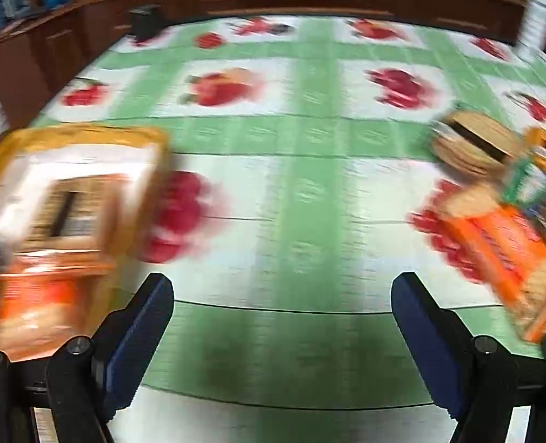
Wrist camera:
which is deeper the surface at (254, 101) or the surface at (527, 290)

surface at (254, 101)

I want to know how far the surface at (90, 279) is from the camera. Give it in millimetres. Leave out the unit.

164

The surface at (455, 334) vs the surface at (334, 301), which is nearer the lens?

surface at (455, 334)

